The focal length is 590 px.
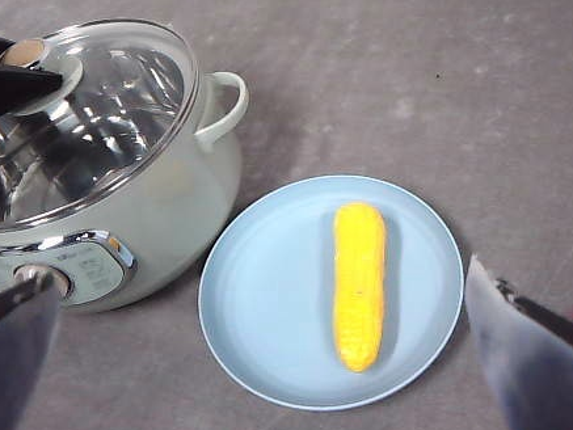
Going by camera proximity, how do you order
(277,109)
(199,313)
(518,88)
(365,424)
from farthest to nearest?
(277,109)
(518,88)
(199,313)
(365,424)

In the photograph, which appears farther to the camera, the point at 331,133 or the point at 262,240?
the point at 331,133

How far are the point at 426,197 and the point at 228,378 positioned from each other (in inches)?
8.52

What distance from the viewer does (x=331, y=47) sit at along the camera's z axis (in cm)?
65.3

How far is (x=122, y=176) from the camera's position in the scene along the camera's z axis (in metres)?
0.398

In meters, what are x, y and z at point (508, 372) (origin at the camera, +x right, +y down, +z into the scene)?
(0.043, 0.030, 0.118)

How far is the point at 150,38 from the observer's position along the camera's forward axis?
19.86 inches

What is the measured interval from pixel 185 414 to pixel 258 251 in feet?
0.453

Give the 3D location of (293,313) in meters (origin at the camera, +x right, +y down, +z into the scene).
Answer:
(0.005, 0.075, 0.455)

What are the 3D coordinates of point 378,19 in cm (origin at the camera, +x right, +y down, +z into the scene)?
(10.5, -22.4, 66.5)

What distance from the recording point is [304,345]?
1.437 ft

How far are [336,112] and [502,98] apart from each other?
155mm

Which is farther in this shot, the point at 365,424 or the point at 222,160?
the point at 222,160

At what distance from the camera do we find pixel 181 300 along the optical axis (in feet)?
1.610

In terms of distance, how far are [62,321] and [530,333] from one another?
0.465 m

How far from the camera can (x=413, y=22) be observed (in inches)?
25.38

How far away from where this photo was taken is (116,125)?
55.9 centimetres

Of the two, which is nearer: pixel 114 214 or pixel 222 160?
pixel 114 214

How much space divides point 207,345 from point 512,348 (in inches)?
14.45

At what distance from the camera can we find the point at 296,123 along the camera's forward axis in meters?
0.591

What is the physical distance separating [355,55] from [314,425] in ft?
1.286

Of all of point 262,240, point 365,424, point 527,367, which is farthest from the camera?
point 262,240

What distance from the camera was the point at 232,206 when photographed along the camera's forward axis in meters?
0.511
